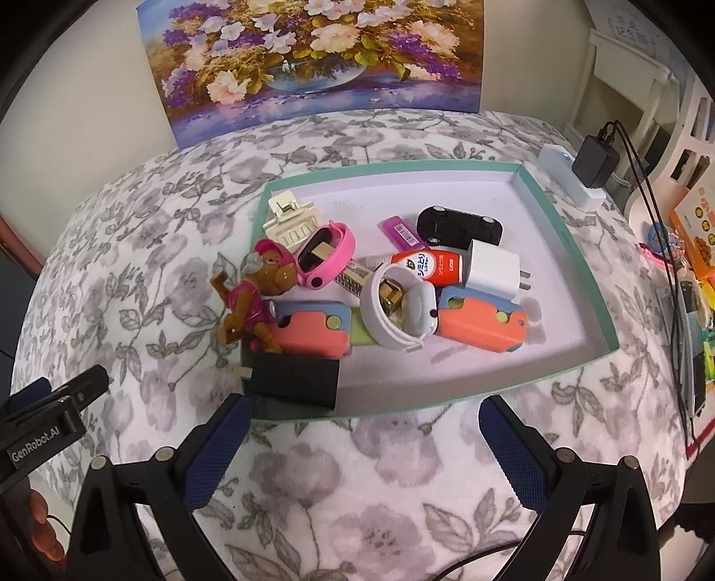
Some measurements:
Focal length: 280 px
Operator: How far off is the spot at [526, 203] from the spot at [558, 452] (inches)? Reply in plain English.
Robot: Between the spot at [558, 452] and the spot at [526, 203], the distance is 11.4 inches.
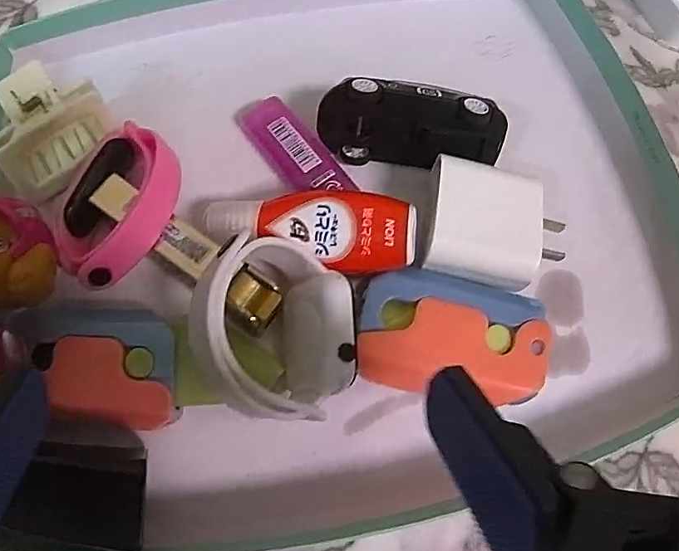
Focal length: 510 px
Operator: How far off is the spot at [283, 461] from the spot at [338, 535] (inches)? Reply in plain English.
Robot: Between the spot at [338, 535] and the spot at [283, 461], the distance is 1.5 inches.
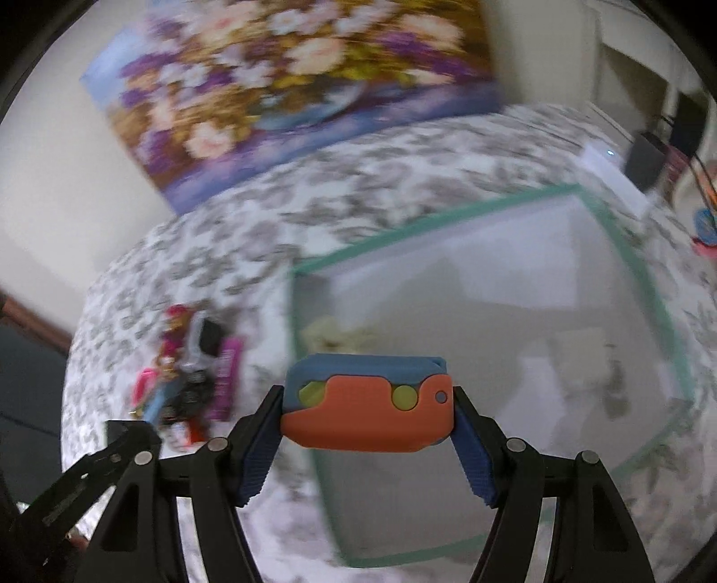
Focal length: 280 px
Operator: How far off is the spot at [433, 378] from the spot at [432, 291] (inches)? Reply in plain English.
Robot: Between the spot at [432, 291] and the spot at [433, 378], the distance is 4.9 inches.
